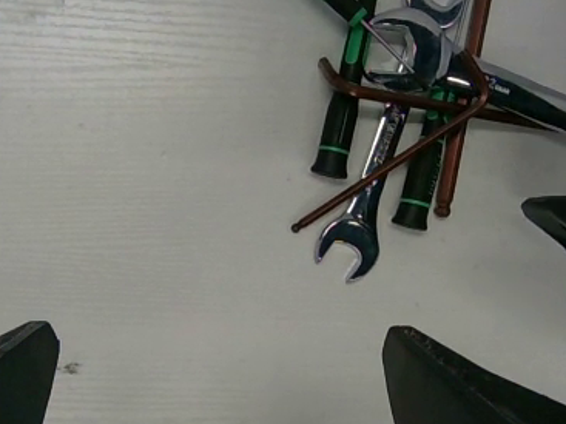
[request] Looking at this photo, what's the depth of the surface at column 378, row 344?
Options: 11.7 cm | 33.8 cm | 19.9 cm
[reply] 33.8 cm
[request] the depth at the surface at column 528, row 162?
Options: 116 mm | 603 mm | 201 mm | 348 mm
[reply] 348 mm
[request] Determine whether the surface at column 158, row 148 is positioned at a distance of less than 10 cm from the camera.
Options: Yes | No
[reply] No
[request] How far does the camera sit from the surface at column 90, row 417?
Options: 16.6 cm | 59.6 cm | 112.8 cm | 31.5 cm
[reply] 31.5 cm
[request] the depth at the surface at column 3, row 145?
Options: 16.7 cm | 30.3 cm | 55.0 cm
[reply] 30.3 cm
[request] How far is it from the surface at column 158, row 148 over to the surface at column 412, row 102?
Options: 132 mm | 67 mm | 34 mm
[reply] 132 mm
